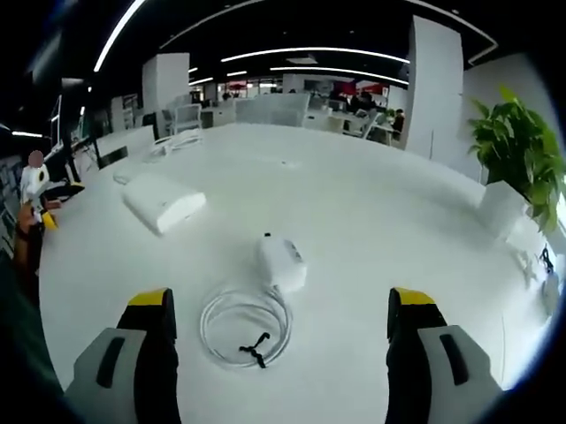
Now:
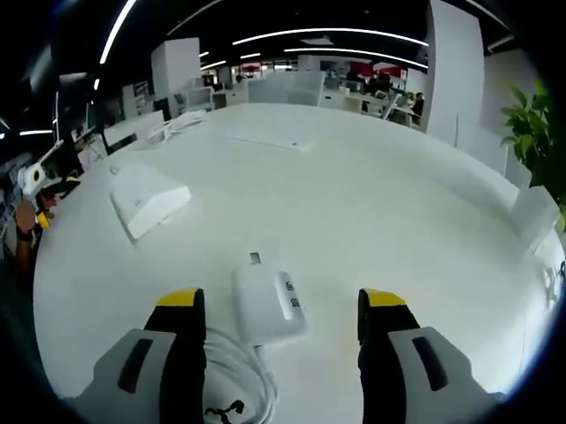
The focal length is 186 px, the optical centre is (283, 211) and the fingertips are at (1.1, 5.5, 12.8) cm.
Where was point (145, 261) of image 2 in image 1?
[174, 249]
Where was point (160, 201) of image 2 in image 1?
[182, 204]
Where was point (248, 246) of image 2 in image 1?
[261, 231]
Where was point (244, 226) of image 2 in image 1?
[254, 220]
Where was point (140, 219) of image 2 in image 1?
[166, 217]
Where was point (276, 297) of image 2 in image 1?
[286, 253]
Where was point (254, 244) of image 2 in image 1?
[265, 229]
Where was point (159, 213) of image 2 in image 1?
[182, 213]
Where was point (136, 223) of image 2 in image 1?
[163, 220]
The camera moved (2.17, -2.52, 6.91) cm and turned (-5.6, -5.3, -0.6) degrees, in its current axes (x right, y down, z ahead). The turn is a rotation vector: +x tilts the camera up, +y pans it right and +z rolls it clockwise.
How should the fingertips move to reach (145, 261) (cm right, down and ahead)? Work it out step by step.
Same point in image 1: (174, 249)
Lens distortion: too large to triangulate
Estimated depth ≈ 14.4 cm
Right of the camera ≈ -13.8 cm
Down from the camera ≈ 5.1 cm
From the fingertips = (right, down, depth) − fingertips = (-13.8, 5.1, 14.4) − (1.1, 5.5, 12.8) = (-14.9, -0.4, 1.6) cm
Between the fingers? no
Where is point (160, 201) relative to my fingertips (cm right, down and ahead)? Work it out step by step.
Same point in image 1: (182, 204)
Lens distortion: too large to triangulate
Estimated depth ≈ 18.0 cm
Right of the camera ≈ -14.0 cm
Down from the camera ≈ -1.1 cm
From the fingertips = (right, down, depth) − fingertips = (-14.0, -1.1, 18.0) − (1.1, 5.5, 12.8) = (-15.1, -6.6, 5.2) cm
Between the fingers? no
